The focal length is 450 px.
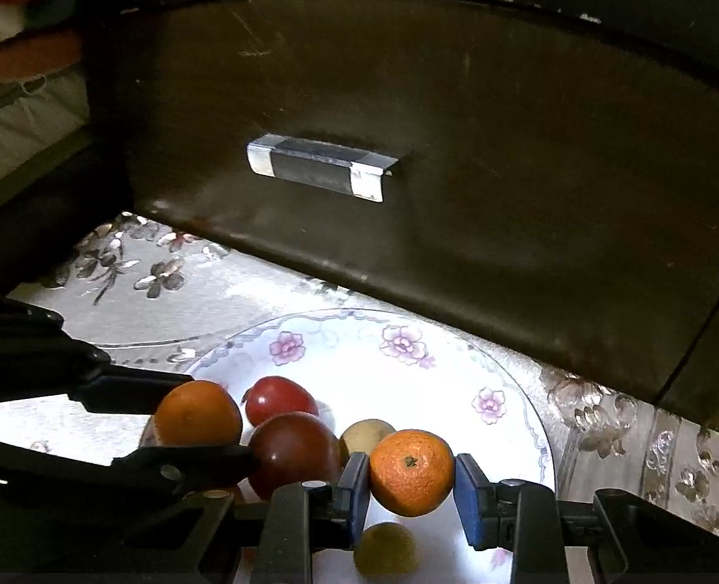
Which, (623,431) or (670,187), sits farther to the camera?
(623,431)

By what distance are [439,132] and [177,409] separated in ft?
0.554

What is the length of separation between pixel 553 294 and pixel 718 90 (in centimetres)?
13.7

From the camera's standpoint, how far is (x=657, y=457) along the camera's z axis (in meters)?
0.194

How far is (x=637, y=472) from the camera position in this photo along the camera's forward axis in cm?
19.0

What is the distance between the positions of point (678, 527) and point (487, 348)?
194mm

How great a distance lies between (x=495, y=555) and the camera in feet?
0.483

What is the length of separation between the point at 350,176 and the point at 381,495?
16.0 centimetres

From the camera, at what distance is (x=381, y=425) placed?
17.7 cm

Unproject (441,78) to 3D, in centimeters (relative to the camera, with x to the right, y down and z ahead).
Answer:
(3.5, -10.2, 19.3)

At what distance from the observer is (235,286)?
1.006ft

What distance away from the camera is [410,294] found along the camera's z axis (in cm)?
27.6

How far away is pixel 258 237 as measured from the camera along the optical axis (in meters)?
0.321

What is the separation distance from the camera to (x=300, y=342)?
0.238 metres

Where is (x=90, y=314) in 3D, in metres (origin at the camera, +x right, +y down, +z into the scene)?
(-0.202, 0.009, 0.293)

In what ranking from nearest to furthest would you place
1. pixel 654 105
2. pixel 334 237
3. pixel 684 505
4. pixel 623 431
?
pixel 654 105 < pixel 684 505 < pixel 623 431 < pixel 334 237

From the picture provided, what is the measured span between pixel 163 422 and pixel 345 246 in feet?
0.538

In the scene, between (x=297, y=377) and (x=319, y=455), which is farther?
(x=297, y=377)

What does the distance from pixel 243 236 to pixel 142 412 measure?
0.627ft

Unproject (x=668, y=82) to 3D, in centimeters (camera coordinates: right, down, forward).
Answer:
(12.0, -9.2, 13.8)

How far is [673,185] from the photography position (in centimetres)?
15.9

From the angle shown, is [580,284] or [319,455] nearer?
[319,455]

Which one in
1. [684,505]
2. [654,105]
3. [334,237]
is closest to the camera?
[654,105]
